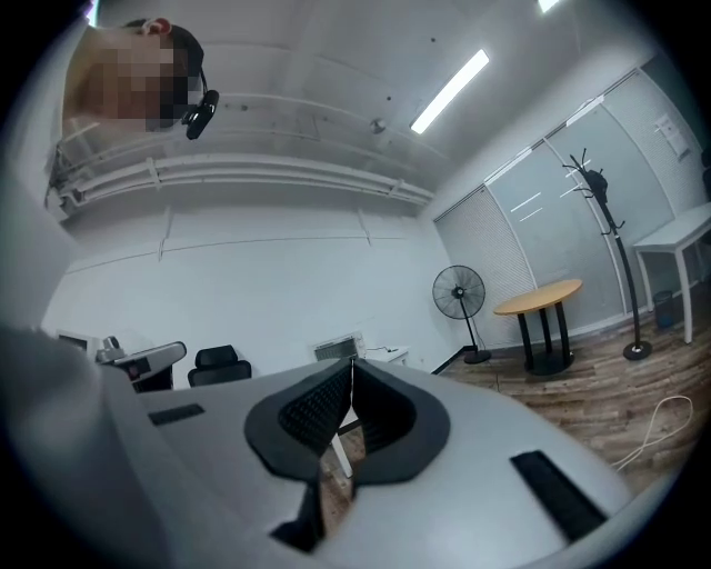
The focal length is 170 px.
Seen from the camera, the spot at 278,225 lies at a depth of 179.8cm.
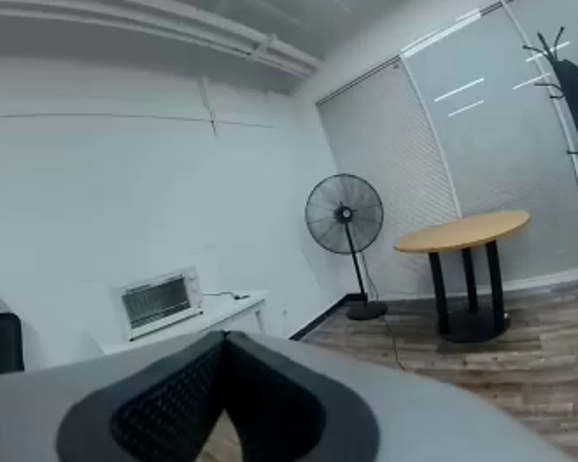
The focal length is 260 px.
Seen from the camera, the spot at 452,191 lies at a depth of 228.5cm.
